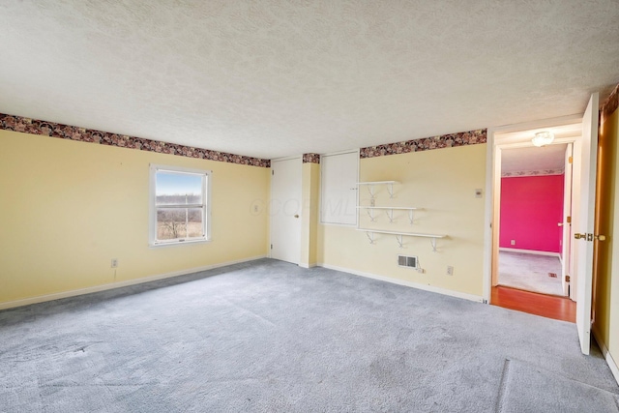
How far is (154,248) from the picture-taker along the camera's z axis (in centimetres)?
421

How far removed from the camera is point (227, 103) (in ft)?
8.51

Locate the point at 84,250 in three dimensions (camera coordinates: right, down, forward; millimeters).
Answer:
(-3025, 586, 3549)

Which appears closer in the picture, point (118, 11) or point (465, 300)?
point (118, 11)

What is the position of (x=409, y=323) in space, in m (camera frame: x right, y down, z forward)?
(1.06, 1.23, 2.78)

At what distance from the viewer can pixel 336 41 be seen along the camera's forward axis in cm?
158

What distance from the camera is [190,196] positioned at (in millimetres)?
4699

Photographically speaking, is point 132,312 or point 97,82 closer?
point 97,82

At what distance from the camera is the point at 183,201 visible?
15.1 ft

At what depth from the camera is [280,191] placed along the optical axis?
5.67 m

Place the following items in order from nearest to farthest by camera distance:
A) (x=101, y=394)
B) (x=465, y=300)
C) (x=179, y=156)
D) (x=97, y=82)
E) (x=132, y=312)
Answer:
(x=101, y=394)
(x=97, y=82)
(x=132, y=312)
(x=465, y=300)
(x=179, y=156)

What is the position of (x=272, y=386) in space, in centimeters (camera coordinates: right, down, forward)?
(-25, 122, 179)

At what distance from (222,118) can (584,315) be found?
3.91m

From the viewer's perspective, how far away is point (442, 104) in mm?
2578

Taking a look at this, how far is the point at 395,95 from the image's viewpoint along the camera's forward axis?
236 cm

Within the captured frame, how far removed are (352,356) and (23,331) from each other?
121 inches

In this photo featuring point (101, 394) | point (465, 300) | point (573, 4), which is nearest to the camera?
point (573, 4)

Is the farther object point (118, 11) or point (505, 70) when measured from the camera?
point (505, 70)

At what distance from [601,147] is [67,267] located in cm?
618

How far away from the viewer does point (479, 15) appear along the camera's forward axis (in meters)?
1.35

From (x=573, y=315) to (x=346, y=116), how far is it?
3460mm

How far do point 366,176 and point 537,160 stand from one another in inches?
160

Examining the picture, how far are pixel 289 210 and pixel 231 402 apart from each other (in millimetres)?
4050
